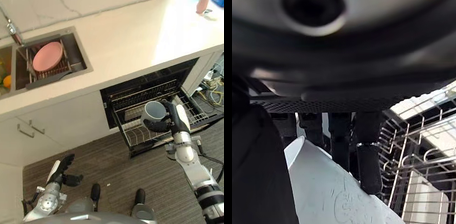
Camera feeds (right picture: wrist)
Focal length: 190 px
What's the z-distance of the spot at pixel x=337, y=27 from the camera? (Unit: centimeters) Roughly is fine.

About 5cm.

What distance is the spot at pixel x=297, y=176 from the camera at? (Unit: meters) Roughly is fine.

0.12m or so.

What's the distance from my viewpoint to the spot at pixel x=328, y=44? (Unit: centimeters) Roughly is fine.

I'd estimate 5cm.

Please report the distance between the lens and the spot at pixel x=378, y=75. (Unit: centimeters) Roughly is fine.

The spot at pixel x=378, y=75 sits about 6cm away.

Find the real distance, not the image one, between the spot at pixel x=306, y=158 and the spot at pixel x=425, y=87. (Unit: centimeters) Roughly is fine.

Best guess: 9cm.

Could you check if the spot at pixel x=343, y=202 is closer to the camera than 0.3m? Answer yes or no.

yes

